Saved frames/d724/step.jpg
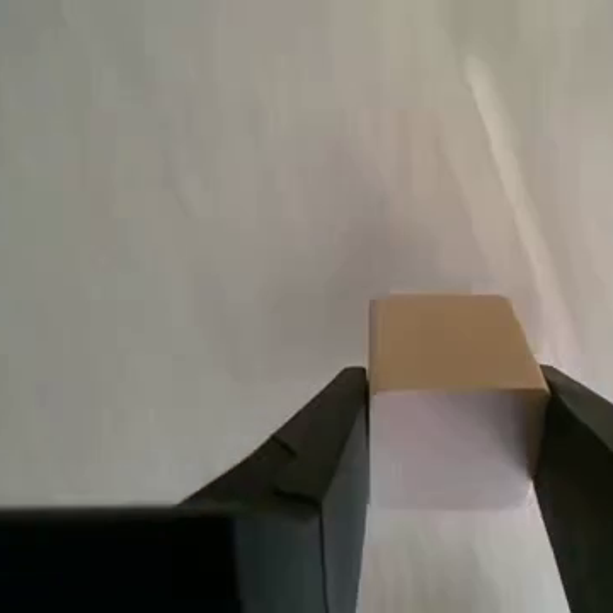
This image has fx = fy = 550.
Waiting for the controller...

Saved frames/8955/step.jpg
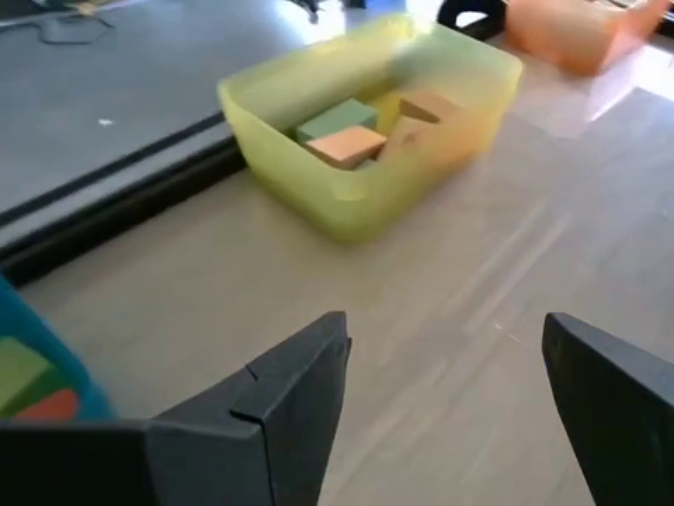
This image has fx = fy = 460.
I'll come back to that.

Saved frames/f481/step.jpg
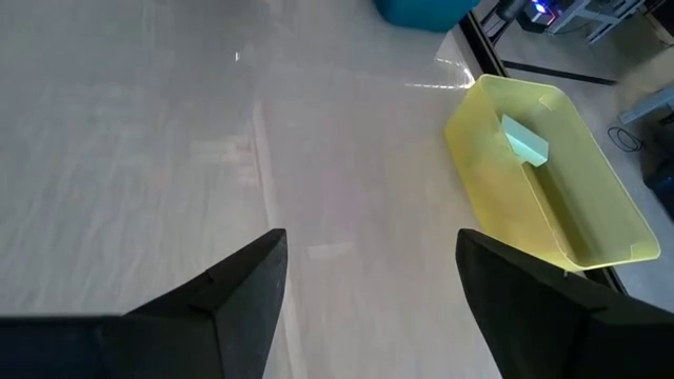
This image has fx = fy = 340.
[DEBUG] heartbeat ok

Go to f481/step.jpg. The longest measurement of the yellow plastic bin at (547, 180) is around 20.9 cm.
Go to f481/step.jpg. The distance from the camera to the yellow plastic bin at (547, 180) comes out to 37.2 cm.
